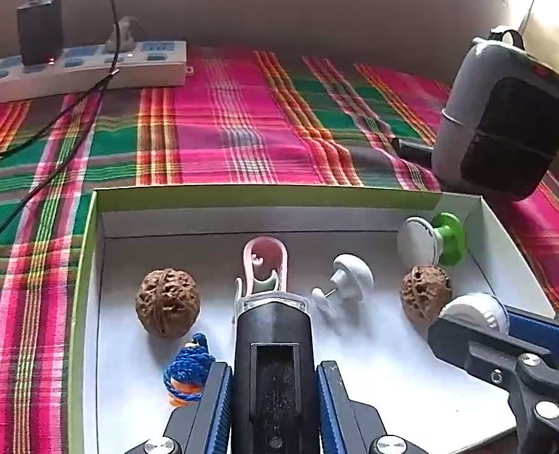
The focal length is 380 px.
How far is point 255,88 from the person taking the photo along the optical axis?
0.366 m

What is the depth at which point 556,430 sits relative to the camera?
0.215ft

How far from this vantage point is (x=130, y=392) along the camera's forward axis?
13.8 cm

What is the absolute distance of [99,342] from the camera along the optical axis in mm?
151

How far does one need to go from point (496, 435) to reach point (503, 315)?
0.049 m

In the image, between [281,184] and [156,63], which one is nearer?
[281,184]

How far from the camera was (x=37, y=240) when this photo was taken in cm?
18.5

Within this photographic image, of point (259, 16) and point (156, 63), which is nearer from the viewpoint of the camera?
point (156, 63)

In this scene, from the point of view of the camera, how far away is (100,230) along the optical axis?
0.177m

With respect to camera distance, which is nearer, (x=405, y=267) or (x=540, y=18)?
(x=405, y=267)

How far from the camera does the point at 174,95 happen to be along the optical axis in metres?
0.327

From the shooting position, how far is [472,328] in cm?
12.4

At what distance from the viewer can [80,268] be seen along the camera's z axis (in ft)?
0.449

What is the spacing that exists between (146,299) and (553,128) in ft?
1.048

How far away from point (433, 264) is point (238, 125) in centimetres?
18.8

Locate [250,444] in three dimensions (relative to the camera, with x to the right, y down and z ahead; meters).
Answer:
(-0.008, 0.058, 0.090)

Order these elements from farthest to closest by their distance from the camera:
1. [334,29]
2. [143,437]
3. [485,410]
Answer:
[334,29] > [485,410] > [143,437]

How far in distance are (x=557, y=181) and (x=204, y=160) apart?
44.2cm

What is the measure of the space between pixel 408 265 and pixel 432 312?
4.2cm

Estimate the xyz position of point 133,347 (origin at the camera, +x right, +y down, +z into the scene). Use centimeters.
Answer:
(-6.5, 5.2, 15.3)

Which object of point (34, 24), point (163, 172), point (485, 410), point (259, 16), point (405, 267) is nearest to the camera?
point (485, 410)

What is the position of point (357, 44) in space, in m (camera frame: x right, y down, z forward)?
(0.115, -0.276, 0.518)

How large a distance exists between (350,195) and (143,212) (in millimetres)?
113
